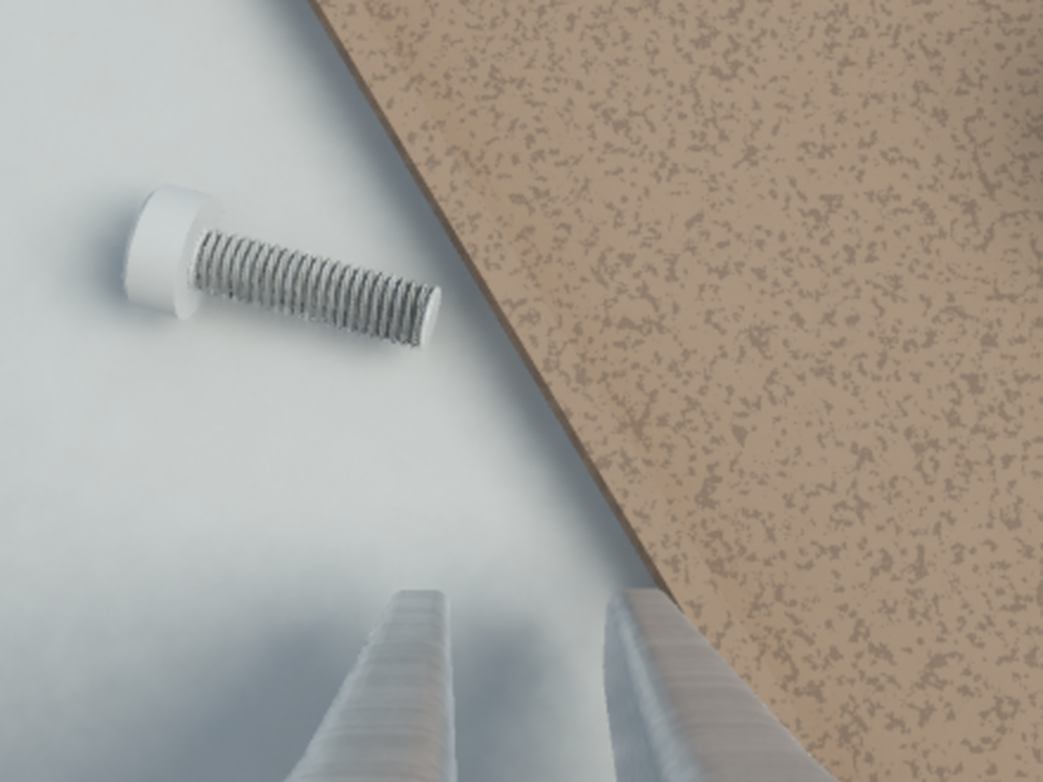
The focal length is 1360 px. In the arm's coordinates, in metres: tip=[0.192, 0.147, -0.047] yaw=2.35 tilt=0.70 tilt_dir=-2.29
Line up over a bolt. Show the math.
Bolt: pixel (207, 259)
Where the gripper would land if lowered vertically: (526, 634)
Offset right in the picture ≈ -0.036 m
Offset up in the picture ≈ 0.042 m
Picture right, in the arm's axes = (cos(yaw), sin(yaw)) = (cos(2.35), sin(2.35)) = (-0.703, 0.711)
Picture up, in the arm's axes = (-sin(yaw), cos(yaw)) = (-0.711, -0.703)
Move = offset right * picture right + offset up * picture up = -0.036 * (-0.703, 0.711) + 0.042 * (-0.711, -0.703) = (-0.005, -0.055) m
Target = tip + move = (0.192, 0.147) + (-0.005, -0.055) = (0.187, 0.092) m
Length of the move = sqrt((-0.005)^2 + (-0.055)^2) = 0.055 m
Lined up to begin with (within 0.02 m)? 0.055 >= 0.02, so no
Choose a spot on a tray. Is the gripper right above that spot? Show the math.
Tray: pixel (778, 131)
Where the gripper would land if lowered vertically: (526, 634)
Offset right in the picture ≈ 0.032 m
Offset up in the picture ≈ 0.058 m
Picture right, in the arm's axes = (cos(yaw), sin(yaw)) = (cos(2.35), sin(2.35)) = (-0.703, 0.711)
Picture up, in the arm's axes = (-sin(yaw), cos(yaw)) = (-0.711, -0.703)
Move = offset right * picture right + offset up * picture up = 0.032 * (-0.703, 0.711) + 0.058 * (-0.711, -0.703) = (-0.064, -0.018) m
Target = tip + move = (0.192, 0.147) + (-0.064, -0.018) = (0.128, 0.129) m
Length of the move = sqrt((-0.064)^2 + (-0.018)^2) = 0.066 m
Lined up (within 0.02 m)? 0.066 >= 0.02, so no
